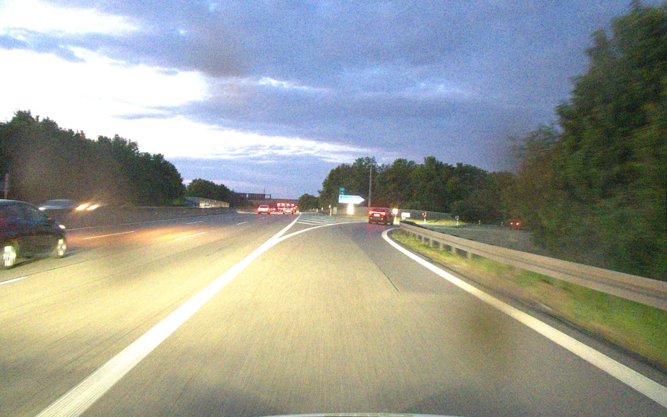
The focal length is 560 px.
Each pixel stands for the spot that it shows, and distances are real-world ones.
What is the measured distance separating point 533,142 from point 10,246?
727 inches

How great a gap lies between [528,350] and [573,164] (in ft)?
49.4

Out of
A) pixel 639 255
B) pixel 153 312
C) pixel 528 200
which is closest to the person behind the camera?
pixel 153 312

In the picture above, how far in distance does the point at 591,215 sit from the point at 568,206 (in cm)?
81

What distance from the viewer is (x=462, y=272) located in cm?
1339

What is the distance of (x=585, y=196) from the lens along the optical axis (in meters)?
19.0

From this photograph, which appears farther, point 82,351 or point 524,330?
point 524,330

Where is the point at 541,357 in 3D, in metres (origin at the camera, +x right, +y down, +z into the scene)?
(2.05, 1.47, 5.69)

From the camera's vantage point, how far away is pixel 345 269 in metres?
13.1

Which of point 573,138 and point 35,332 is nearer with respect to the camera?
point 35,332

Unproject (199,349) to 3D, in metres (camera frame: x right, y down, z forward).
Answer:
(-1.45, 1.43, 5.84)

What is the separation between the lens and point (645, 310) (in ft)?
23.9

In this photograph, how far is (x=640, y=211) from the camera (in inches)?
509

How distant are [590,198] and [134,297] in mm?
15575

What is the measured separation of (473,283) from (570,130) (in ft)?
37.4

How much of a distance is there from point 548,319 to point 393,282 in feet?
13.1

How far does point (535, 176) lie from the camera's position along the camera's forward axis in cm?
2447

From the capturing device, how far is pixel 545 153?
22920mm

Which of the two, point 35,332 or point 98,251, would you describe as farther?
point 98,251

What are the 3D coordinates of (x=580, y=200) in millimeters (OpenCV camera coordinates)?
(8369, -145, 19438)

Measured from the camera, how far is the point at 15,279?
10.8 metres

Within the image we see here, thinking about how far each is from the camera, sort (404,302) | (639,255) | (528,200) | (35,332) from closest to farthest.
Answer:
(35,332)
(404,302)
(639,255)
(528,200)

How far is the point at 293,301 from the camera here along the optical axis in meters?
8.74
